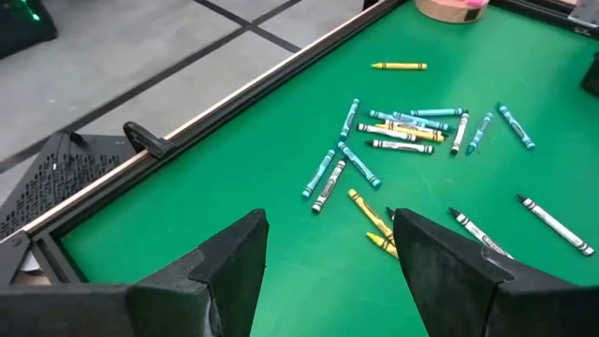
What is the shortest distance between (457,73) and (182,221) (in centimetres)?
47.0

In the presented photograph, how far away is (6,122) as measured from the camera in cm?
127.7

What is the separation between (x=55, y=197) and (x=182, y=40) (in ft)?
4.289

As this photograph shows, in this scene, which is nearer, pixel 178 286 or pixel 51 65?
pixel 178 286

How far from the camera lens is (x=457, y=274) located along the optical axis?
69 mm

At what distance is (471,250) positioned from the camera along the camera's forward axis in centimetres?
7.2

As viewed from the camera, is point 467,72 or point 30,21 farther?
point 30,21

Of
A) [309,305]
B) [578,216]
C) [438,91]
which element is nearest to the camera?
[309,305]

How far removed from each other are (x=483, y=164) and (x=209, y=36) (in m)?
1.646

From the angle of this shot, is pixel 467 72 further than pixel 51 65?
No

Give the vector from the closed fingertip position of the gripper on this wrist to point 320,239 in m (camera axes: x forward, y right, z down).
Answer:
(0.214, 0.009, 0.054)

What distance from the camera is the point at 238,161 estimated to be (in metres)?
0.378

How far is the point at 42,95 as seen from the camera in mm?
1374

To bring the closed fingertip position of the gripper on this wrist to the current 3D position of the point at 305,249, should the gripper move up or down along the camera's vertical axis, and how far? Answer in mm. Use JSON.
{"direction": "down", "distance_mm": 63}

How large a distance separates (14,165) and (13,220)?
2.764ft

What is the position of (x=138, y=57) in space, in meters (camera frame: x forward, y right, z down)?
(1.549, -0.847, -0.585)

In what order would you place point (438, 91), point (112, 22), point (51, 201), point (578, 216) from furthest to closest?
point (112, 22) → point (51, 201) → point (438, 91) → point (578, 216)

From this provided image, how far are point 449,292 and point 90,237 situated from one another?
355 mm

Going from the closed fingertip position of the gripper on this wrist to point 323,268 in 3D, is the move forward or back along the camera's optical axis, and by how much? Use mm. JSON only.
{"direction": "forward", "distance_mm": 196}

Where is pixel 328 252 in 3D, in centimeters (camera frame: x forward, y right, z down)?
(31.6, 2.7, 8.5)

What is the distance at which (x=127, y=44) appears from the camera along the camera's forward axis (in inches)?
63.35

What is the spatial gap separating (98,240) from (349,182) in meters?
0.281

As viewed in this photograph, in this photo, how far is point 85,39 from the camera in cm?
162.5

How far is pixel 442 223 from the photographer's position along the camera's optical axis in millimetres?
341

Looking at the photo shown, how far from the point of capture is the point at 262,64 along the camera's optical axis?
1.542m

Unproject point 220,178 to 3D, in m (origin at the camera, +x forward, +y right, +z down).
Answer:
(0.363, -0.098, 0.009)

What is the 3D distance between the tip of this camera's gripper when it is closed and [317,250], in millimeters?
217
